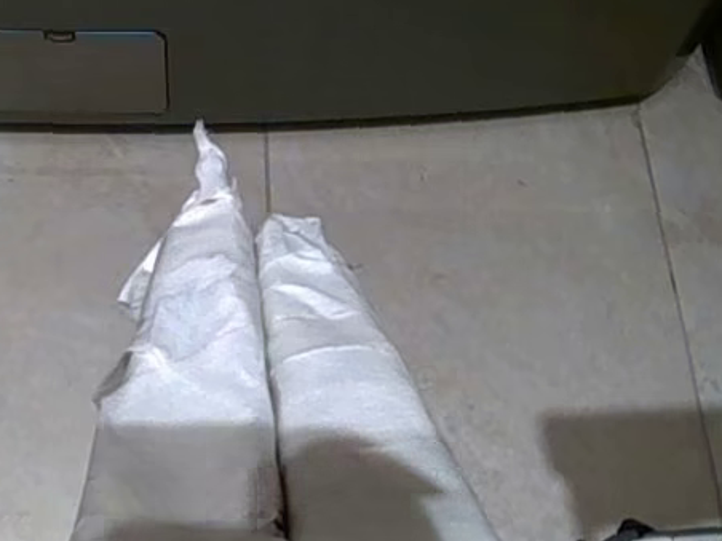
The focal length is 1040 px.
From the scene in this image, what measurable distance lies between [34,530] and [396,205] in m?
0.402

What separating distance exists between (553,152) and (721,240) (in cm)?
15.4

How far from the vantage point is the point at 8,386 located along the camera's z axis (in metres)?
0.782

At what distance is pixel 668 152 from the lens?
97.7 cm

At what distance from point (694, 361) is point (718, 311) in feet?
0.167

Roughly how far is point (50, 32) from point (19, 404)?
28.5 cm

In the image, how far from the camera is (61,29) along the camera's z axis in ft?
2.465

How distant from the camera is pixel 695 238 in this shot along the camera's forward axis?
94.5cm

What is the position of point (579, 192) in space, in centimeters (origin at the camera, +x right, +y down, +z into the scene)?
(17.9, -6.6, 94.5)

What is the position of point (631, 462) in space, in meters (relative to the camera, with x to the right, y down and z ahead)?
(0.200, 0.147, 0.849)

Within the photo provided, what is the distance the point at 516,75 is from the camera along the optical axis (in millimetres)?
904

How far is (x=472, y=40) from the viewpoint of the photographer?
0.849 meters

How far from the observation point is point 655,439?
0.860m

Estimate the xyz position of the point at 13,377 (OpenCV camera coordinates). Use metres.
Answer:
(-0.272, 0.084, 0.787)

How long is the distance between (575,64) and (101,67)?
0.388 m

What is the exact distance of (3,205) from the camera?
84.5 centimetres

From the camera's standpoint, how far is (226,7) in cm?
75.6
